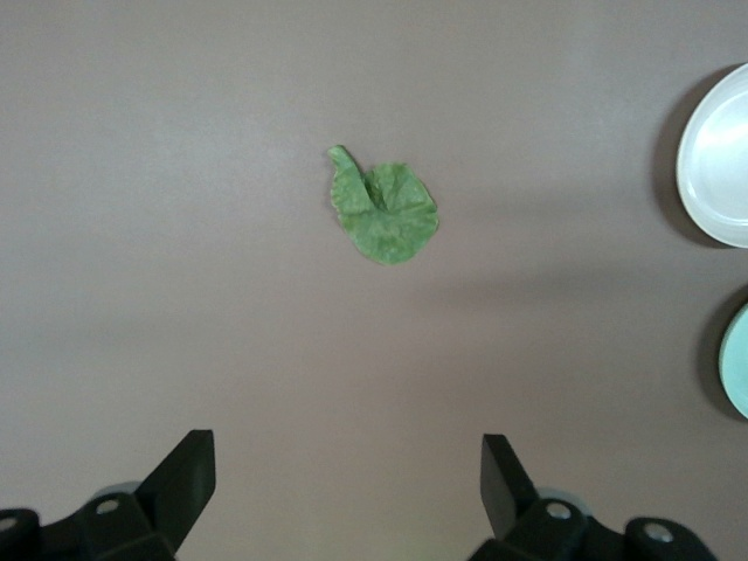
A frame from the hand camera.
### how far is the hand from the leaf at the finger tips
(in millimetres) Roughly is fine. Write numbers in words.
Three hundred seventy-six millimetres

